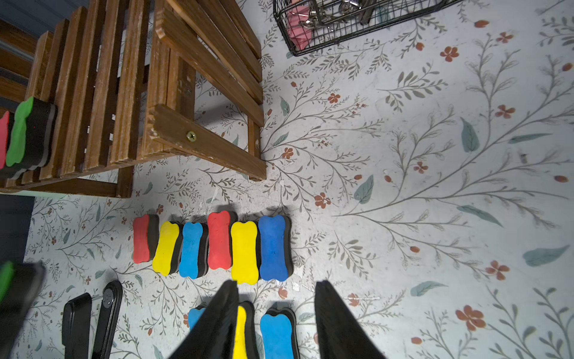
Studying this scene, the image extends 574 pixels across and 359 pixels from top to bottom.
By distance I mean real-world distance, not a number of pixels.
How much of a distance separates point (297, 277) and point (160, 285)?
0.230m

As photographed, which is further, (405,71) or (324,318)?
(405,71)

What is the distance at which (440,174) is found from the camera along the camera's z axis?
209 mm

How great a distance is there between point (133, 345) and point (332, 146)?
42.0 cm

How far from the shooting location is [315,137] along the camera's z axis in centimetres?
26.8

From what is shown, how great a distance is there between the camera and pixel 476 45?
216 mm

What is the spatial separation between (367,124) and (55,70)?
1.304 ft

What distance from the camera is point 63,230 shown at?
45.0cm

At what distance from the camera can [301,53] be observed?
11.60 inches

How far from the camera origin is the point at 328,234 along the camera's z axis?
0.240 m

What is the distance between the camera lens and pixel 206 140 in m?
0.175

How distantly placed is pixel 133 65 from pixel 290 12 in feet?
0.635

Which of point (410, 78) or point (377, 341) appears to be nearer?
point (377, 341)

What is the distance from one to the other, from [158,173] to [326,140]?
0.996 ft

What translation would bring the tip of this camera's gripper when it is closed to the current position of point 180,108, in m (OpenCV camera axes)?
(-0.079, -0.101, 0.067)

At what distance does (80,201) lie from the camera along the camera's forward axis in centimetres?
44.5

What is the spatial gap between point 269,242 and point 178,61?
195 millimetres

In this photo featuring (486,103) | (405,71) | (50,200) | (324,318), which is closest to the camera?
(324,318)

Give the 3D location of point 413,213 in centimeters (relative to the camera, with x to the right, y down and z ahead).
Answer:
(14.3, 3.7, 21.2)

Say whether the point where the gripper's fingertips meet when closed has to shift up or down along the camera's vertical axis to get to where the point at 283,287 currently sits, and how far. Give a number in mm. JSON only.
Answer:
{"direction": "down", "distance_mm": 78}

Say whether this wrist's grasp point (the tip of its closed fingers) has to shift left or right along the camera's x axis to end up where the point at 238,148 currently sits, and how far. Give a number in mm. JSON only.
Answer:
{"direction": "left", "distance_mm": 44}

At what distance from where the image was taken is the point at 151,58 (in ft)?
0.585

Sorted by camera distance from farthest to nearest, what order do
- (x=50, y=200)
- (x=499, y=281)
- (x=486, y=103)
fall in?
(x=50, y=200), (x=486, y=103), (x=499, y=281)

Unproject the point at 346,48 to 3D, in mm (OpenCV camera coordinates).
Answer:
(94, -161, 273)

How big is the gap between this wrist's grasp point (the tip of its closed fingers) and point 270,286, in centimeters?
18.0

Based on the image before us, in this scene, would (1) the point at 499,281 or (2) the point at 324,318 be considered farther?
(1) the point at 499,281

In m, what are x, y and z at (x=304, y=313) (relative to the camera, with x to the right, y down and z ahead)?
(0.031, 0.150, 0.235)
